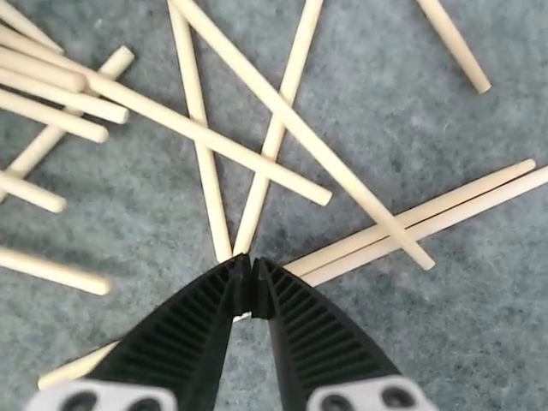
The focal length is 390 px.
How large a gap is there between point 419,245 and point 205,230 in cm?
8.1

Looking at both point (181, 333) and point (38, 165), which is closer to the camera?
point (181, 333)

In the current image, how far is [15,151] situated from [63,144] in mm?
16

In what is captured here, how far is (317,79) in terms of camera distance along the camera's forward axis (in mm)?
143

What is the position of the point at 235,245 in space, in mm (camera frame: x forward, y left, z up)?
(140, 13, -16)

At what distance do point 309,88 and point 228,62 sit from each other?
3.1 centimetres

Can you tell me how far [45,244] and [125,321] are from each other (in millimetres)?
38

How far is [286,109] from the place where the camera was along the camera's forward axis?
0.444 ft

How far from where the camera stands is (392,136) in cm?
14.6

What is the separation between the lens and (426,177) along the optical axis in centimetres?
14.8

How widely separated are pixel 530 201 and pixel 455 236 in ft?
0.109

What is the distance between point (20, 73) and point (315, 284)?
12.2cm

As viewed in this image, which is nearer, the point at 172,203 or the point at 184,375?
the point at 184,375

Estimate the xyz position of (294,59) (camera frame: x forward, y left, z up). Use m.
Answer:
(0.137, -0.008, 0.050)

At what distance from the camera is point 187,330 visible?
9.0 cm

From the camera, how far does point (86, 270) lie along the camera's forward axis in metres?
0.137

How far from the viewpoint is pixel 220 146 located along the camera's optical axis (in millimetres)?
135

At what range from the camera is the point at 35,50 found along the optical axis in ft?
0.422

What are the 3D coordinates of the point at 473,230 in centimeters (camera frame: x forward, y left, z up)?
(15.1, -7.9, -1.1)

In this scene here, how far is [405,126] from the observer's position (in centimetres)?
14.7
